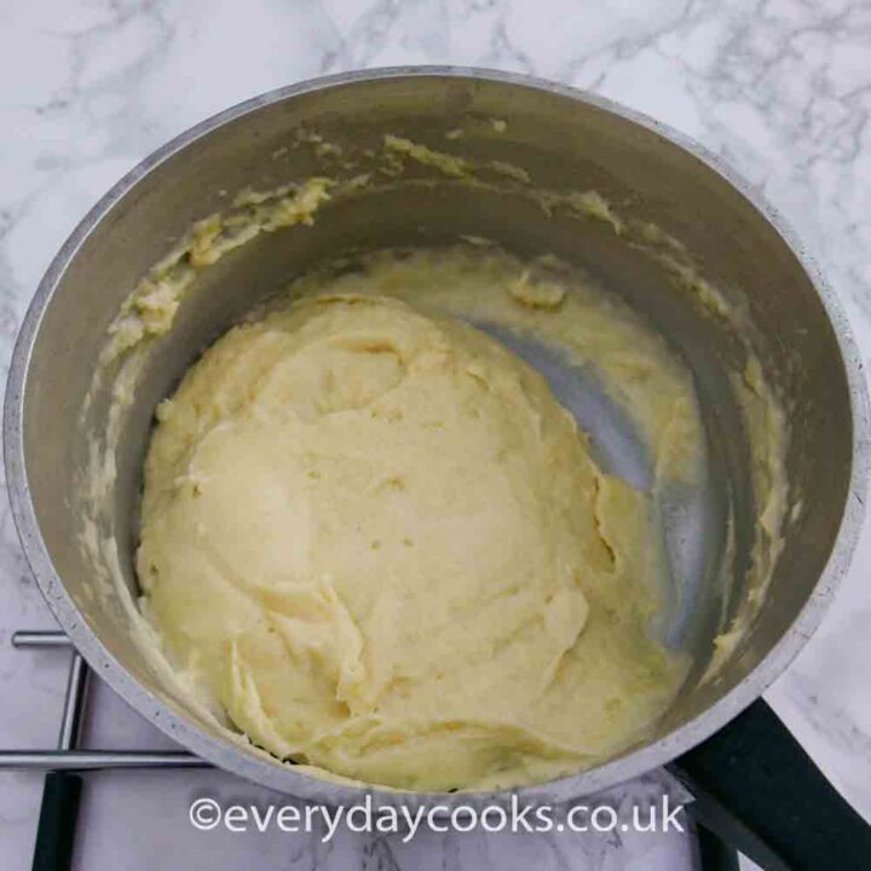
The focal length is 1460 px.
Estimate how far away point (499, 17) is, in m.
0.408
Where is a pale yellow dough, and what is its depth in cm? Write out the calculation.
Location: (399, 551)
Endpoints: (182, 386), (641, 734)
Size in the image = sqrt((641 - 182)**2 + (734 - 386)**2) = 576 px
True size ~ 13.0 cm
Distance = focal length * true size / size in the image = 1460 * 13.0 / 576 = 33.0 cm
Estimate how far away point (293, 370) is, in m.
0.348
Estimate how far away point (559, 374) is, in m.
0.375
